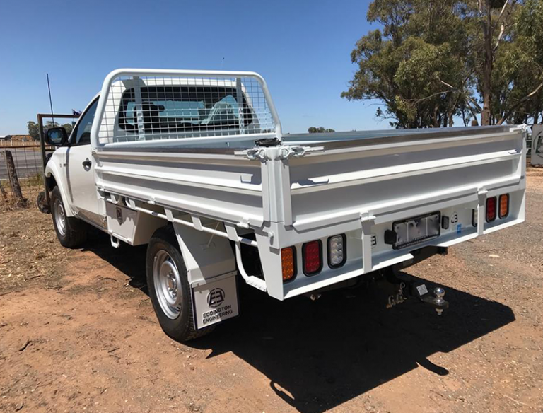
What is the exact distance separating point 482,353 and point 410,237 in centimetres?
123

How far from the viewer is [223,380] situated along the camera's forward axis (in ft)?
10.5

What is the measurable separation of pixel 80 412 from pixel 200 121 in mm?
3378

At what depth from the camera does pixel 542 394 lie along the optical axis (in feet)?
9.61

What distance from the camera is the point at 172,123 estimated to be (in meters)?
5.09

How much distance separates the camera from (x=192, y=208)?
2957mm

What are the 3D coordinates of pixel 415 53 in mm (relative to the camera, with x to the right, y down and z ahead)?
(7470, -7947, 23094)

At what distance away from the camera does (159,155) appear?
325 centimetres

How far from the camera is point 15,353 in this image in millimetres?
3697

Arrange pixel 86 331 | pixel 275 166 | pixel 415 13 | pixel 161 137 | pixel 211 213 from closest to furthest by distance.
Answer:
pixel 275 166, pixel 211 213, pixel 86 331, pixel 161 137, pixel 415 13

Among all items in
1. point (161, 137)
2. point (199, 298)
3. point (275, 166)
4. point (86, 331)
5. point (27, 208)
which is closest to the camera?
point (275, 166)

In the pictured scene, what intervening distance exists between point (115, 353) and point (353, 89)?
1343 inches

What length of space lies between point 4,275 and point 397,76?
22.0m

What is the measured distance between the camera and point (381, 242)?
2904 mm

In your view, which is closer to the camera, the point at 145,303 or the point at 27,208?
the point at 145,303

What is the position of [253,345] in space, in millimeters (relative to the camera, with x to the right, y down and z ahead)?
(-151, 1165, 3729)

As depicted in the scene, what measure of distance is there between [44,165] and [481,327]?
7761 mm

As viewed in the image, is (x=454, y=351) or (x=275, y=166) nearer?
(x=275, y=166)

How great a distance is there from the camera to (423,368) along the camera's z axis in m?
3.29

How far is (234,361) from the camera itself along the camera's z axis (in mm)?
3488

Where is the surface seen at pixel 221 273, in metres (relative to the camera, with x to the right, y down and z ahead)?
(-0.37, 0.50, 3.34)

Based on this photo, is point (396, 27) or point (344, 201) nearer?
point (344, 201)

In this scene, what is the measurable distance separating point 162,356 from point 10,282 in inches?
116
